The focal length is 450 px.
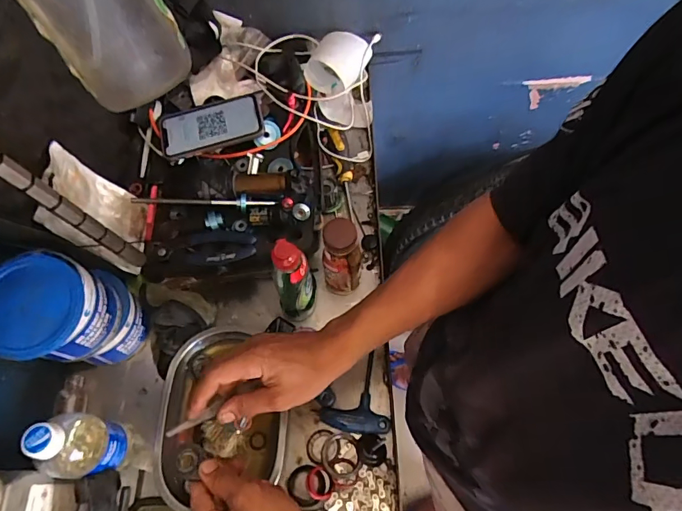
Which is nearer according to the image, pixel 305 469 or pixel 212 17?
pixel 305 469

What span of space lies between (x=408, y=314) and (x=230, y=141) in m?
0.372

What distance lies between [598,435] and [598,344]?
0.194ft

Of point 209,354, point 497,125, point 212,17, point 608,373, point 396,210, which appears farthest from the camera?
point 396,210

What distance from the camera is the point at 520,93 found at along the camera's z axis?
37.22 inches

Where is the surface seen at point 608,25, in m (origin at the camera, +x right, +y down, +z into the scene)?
(0.519, -0.446, 0.865)

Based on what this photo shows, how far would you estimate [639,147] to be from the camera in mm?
246

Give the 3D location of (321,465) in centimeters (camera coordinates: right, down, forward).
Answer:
(-2.3, 25.2, 53.6)

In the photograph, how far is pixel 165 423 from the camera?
0.562 meters

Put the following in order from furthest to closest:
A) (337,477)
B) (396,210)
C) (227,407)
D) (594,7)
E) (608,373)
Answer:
(396,210) > (594,7) > (337,477) > (227,407) > (608,373)

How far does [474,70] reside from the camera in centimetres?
87.0

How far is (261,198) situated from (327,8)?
14.47 inches

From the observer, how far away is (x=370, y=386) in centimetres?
57.9

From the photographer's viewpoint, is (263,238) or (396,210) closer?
(263,238)

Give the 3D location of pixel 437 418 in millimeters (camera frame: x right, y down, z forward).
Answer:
(110, 186, 507)

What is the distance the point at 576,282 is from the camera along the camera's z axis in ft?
0.896

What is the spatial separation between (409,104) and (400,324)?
2.002 feet

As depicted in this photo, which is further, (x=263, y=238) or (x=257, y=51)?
(x=257, y=51)

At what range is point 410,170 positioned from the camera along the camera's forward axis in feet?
3.755

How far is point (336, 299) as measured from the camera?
0.639m

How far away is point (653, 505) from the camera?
0.229m

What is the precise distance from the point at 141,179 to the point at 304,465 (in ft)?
1.500

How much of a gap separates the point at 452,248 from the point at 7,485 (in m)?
0.466
